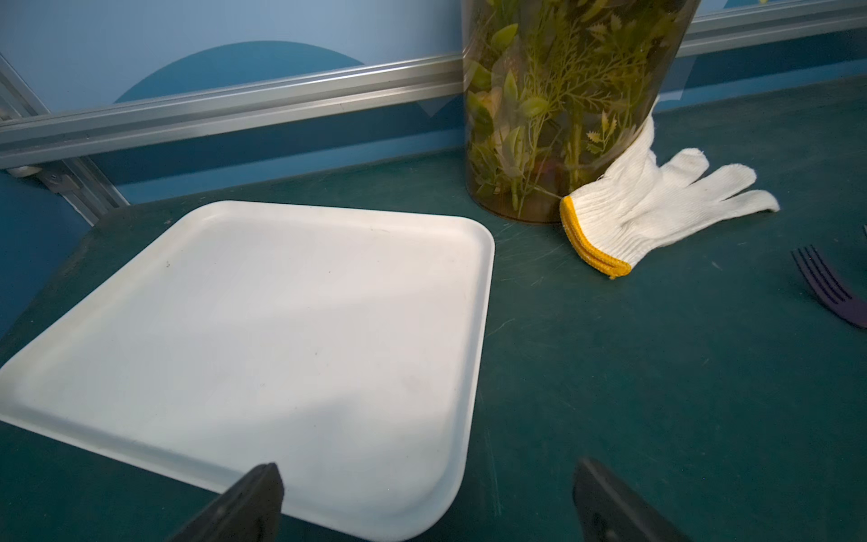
Input: Tell me whether the jaws would still fall short of the white plastic tray at pixel x=281, y=337 once pushed 200 millimeters along their axis.
Output: no
Input: Tell me whether the jaws would still fall short of the white knit glove at pixel x=645, y=206 once pushed 400 millimeters along their axis.
Output: no
Input: How should I move — left/right, up/down — so the gripper aims at the white knit glove at pixel x=645, y=206 (mm)?
Output: right: 187 millimeters, up: 32 millimeters
Input: Compared with the jaws, is the white plastic tray at pixel x=281, y=337 on the left or the right?
Output: left
